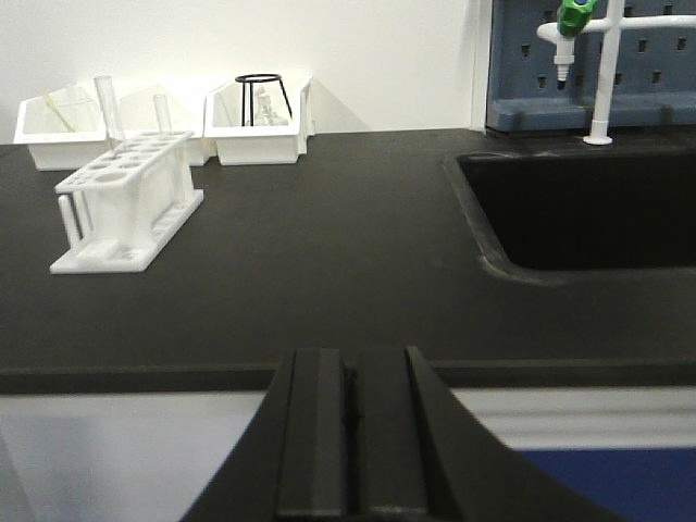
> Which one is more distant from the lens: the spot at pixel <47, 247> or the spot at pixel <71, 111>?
The spot at pixel <71, 111>.
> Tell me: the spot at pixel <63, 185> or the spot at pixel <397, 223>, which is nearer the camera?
The spot at pixel <63, 185>.
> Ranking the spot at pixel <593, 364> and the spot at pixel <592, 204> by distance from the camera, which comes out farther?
The spot at pixel <592, 204>.
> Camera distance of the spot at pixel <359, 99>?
108.3 cm.
